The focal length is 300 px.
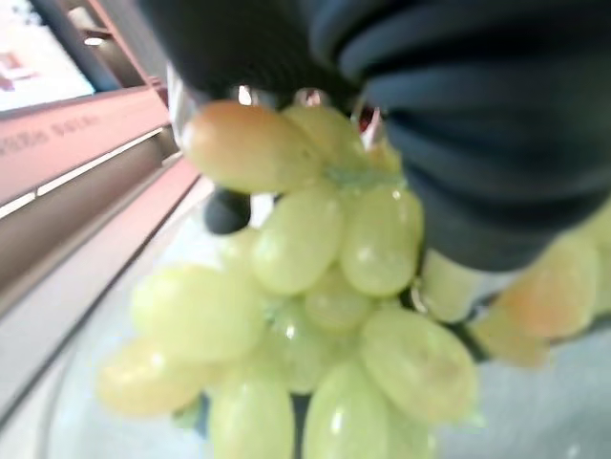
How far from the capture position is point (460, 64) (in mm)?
44

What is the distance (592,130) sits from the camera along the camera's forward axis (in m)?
0.04

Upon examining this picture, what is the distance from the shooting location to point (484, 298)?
3.31 inches

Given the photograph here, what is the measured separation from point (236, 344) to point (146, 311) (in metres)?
0.03

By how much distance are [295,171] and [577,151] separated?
0.203 feet

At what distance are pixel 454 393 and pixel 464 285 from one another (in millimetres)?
38

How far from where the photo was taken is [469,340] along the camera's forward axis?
10.2 cm

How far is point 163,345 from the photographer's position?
0.10m

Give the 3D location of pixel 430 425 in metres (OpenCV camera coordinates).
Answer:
(0.038, 0.059, 0.097)

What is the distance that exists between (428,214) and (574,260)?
0.06 meters

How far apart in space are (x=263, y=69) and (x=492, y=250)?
67mm

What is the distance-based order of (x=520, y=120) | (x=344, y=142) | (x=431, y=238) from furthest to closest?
1. (x=344, y=142)
2. (x=431, y=238)
3. (x=520, y=120)

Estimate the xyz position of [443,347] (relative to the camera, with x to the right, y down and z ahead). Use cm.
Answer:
(4.1, 3.3, 9.4)

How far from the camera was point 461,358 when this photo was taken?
94 mm

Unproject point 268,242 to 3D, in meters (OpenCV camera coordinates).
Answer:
(-0.014, -0.001, 0.095)

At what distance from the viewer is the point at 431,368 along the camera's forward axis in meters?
0.09

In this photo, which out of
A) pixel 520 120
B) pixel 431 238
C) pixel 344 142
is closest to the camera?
pixel 520 120

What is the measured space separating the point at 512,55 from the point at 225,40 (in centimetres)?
5.4

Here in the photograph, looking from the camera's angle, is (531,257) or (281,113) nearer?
(531,257)

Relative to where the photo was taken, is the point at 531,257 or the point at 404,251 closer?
the point at 531,257

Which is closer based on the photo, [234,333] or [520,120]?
[520,120]

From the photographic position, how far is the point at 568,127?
40 mm

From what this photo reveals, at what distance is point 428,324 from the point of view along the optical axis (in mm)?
97
